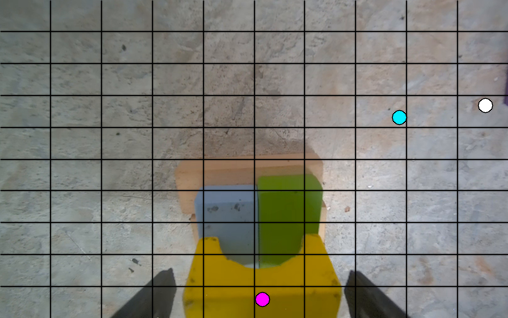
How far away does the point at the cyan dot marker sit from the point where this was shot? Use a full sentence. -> The photo places the point at the cyan dot marker at a depth of 11.3 cm.
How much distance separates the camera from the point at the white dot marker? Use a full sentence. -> The photo places the point at the white dot marker at a depth of 11.1 cm.
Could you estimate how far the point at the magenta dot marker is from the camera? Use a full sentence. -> The point at the magenta dot marker has a depth from the camera of 7.5 cm.
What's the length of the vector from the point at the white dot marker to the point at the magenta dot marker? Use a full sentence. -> The segment joining the point at the white dot marker and the point at the magenta dot marker has a length of 14.7 cm.
